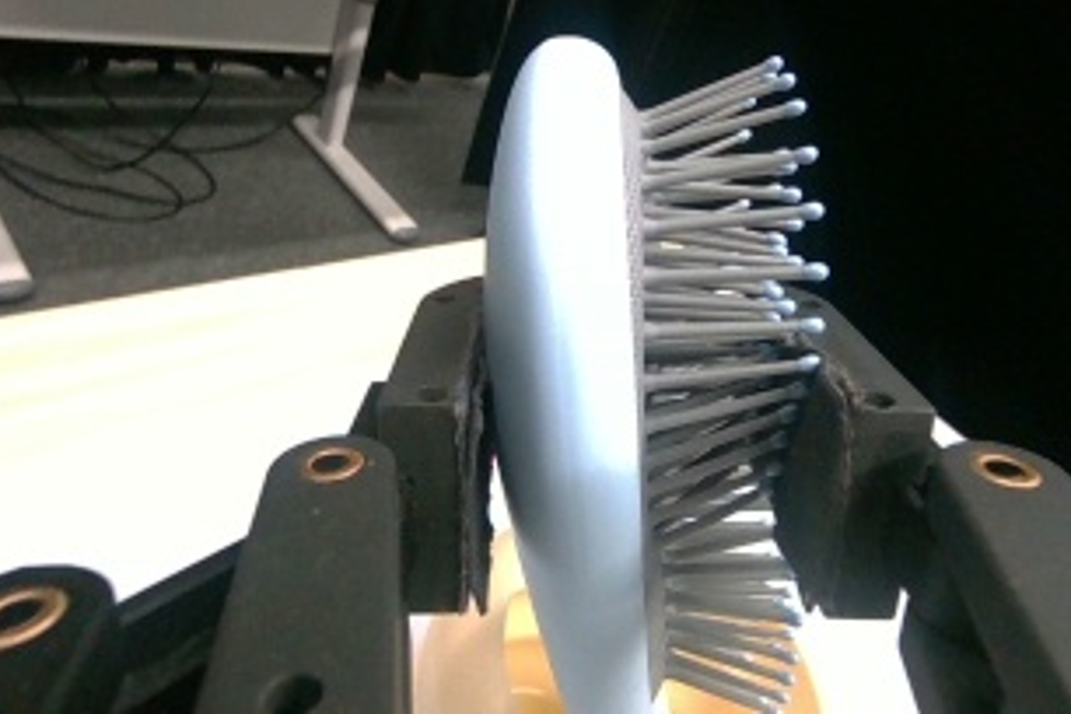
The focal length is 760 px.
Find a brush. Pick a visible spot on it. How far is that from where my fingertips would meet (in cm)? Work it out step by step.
Where the fingertips would meet: pixel (617, 344), depth ≈ 11.4 cm
Brush: pixel (659, 285), depth ≈ 9.4 cm
Ahead = object depth - fingertip depth = 9.4 - 11.4 = -2.0 cm
Right of the fingertips ≈ 0.4 cm
Down from the fingertips ≈ -0.9 cm
Distance = √(ahead² + right² + down²) = √((-2.0)² + 0.4² + (-0.9)²) = 2.2 cm
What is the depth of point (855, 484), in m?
0.078
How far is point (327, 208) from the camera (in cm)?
161.2
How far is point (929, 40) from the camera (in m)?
1.124
